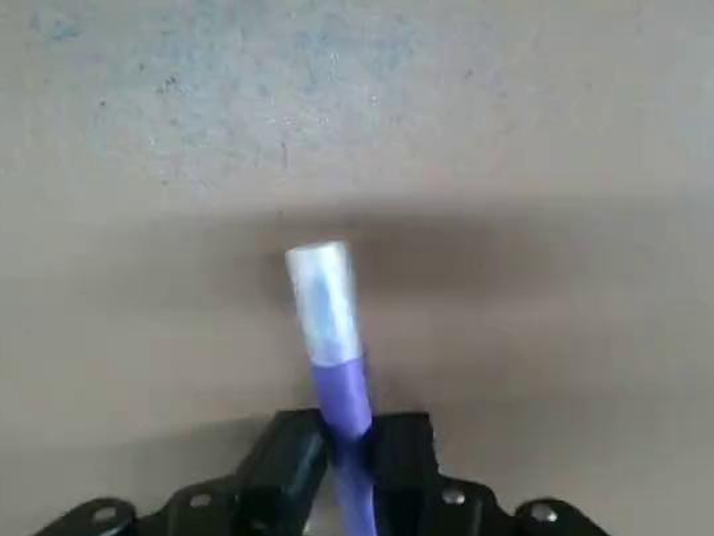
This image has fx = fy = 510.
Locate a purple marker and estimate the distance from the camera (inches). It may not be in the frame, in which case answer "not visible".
(333, 340), 5.8 inches
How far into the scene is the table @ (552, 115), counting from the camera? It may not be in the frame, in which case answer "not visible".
5.8 inches
